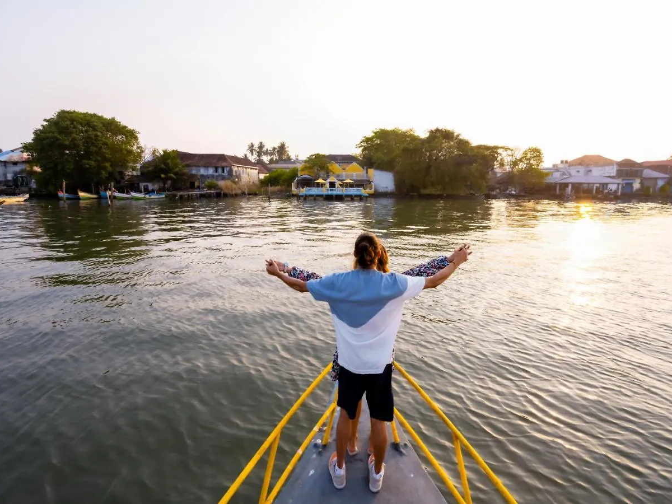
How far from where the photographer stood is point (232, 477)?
4.70m

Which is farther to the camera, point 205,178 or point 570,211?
point 205,178

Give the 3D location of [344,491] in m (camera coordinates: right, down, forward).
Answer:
(0.08, 2.10, 3.26)

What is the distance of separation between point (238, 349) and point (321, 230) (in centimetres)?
2014

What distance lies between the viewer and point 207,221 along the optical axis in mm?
32541

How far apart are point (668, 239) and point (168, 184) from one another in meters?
70.2

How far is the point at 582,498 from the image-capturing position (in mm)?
4443

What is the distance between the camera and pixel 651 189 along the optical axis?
73.4 meters

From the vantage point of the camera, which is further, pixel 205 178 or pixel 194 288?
pixel 205 178

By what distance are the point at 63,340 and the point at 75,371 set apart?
179cm

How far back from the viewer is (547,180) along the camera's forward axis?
254ft

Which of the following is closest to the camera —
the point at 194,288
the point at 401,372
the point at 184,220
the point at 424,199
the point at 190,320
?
the point at 401,372

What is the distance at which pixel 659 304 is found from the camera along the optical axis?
10865 mm

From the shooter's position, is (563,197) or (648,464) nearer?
(648,464)

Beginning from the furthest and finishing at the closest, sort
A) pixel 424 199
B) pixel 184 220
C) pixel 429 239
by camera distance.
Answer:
1. pixel 424 199
2. pixel 184 220
3. pixel 429 239

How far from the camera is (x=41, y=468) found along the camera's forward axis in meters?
4.81

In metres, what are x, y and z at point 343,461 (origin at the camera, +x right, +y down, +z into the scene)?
(0.06, 1.86, 3.30)

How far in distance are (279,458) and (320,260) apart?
39.7 feet

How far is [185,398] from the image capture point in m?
6.34

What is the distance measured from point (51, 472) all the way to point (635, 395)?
898cm

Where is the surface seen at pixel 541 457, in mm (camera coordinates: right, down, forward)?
(2783, 2792, 5056)

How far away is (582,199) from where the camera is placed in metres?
67.9

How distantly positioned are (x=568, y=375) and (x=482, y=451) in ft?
9.95
